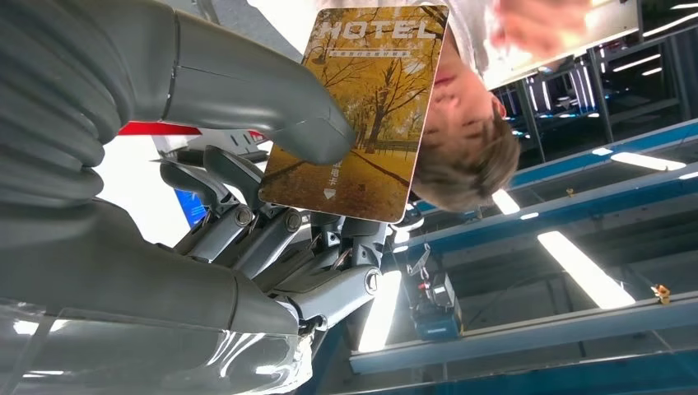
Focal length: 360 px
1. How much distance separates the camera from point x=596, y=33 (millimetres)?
2366 mm
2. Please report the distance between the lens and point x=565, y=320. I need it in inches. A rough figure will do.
81 in
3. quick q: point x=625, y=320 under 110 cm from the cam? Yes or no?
no
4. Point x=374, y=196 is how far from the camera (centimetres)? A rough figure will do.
13 cm
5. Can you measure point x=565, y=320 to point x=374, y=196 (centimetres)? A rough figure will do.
240 cm
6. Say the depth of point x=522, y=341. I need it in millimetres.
2109 mm
